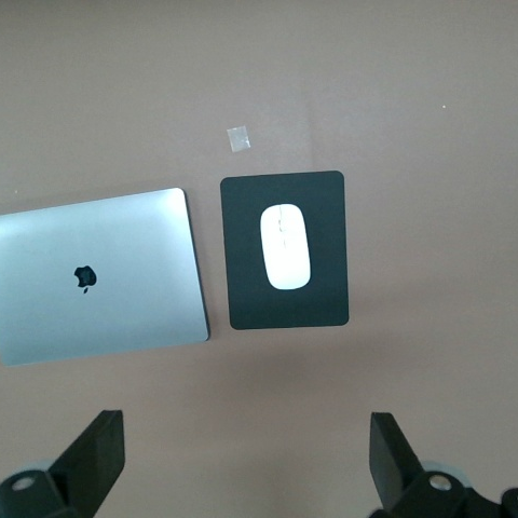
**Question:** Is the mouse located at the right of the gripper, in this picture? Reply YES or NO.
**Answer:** YES

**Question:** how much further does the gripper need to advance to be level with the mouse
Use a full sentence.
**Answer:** The fingertips would come level with the mouse after a forward move of 0.395 m.

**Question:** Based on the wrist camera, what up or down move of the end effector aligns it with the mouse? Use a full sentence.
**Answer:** From the hand camera's perspective, the mouse is offset from the gripper centerline by 0.069 m up.

